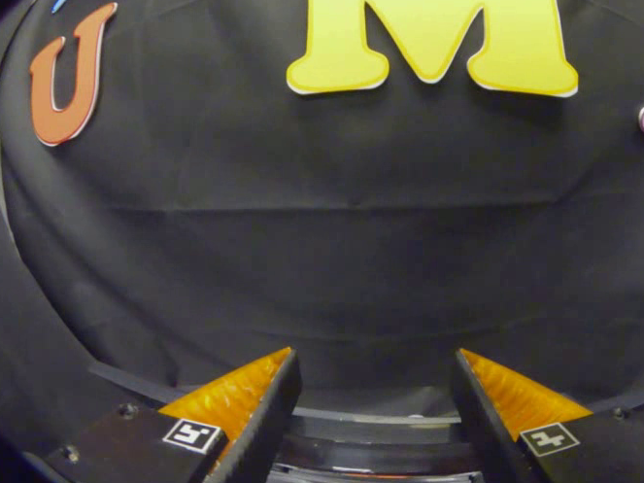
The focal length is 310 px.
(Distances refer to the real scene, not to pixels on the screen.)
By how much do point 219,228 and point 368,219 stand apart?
19.9 cm

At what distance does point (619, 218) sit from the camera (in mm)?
283

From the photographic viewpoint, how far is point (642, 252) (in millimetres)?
291

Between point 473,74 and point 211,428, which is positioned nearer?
point 211,428

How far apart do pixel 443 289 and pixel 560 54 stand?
1.208 ft

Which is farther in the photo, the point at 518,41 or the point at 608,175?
the point at 608,175

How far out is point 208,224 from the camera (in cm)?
40.7

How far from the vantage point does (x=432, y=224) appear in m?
0.344

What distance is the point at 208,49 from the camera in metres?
0.275

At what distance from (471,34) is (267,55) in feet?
0.697

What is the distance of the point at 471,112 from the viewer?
269mm

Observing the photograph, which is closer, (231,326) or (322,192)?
(322,192)

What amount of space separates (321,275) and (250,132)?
0.221m

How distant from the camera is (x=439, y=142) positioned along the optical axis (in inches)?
11.53

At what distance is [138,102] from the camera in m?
0.327

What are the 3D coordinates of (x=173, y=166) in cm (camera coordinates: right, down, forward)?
(-20.3, -11.0, 37.1)

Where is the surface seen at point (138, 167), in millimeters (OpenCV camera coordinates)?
(-273, -116, 383)
